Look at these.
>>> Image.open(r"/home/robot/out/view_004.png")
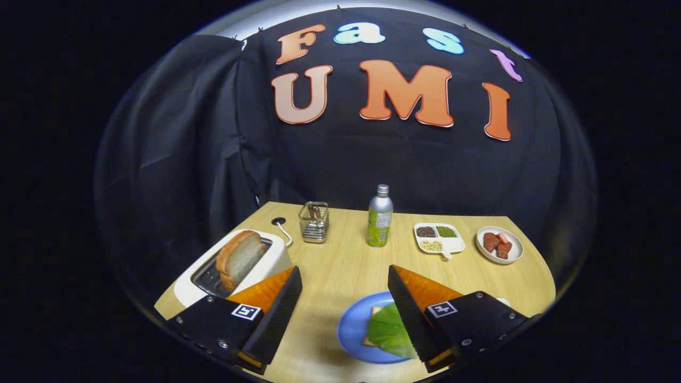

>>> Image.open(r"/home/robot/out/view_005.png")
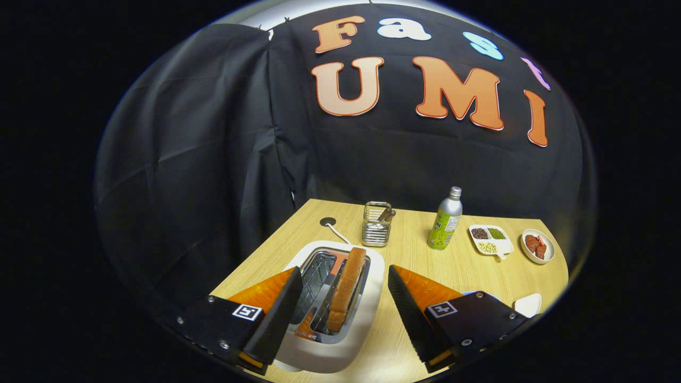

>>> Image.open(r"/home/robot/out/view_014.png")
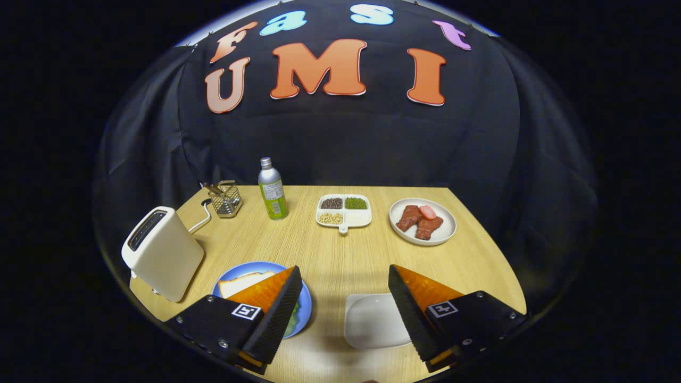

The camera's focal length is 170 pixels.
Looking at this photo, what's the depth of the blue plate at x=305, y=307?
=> Approximately 9.6 in.
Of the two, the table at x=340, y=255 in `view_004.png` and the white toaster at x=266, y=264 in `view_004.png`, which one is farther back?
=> The table.
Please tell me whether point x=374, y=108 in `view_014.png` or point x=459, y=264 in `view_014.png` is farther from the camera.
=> Point x=374, y=108 in `view_014.png`.
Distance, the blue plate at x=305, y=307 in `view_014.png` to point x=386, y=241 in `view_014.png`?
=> Approximately 10.6 in.
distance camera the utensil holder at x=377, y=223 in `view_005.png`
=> Approximately 16.5 in.
